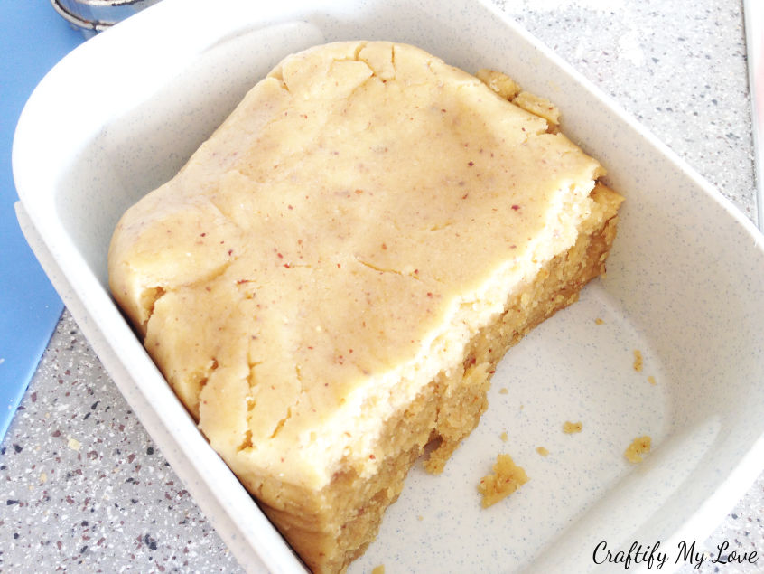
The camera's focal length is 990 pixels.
Operator: What's the distance to the dough crumb at (501, 481) from the camera position?
Robot: approximately 0.248 m
